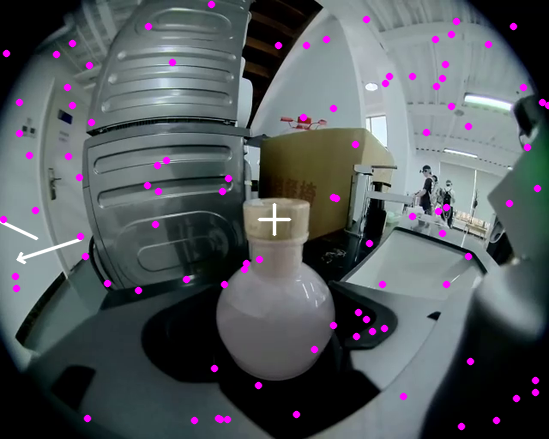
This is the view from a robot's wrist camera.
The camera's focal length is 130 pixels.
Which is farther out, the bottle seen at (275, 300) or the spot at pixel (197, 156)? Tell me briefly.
The spot at pixel (197, 156), by depth.
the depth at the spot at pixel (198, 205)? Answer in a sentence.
It's 34.9 centimeters away.
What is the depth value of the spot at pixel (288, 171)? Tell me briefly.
Close to 51.5 centimeters.
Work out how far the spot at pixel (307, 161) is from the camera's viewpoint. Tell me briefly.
Roughly 42.8 centimeters.
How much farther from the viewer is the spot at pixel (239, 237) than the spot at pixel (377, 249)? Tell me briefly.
Approximately 22.7 centimeters.
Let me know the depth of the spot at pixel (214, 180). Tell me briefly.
Roughly 35.9 centimeters.
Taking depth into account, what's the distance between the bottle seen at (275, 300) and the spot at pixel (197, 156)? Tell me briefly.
~39.7 centimeters
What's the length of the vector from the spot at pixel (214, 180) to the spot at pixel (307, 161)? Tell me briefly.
Around 31.5 centimeters, point to point.
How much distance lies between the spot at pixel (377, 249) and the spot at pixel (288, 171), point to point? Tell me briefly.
Estimated: 42.2 centimeters.
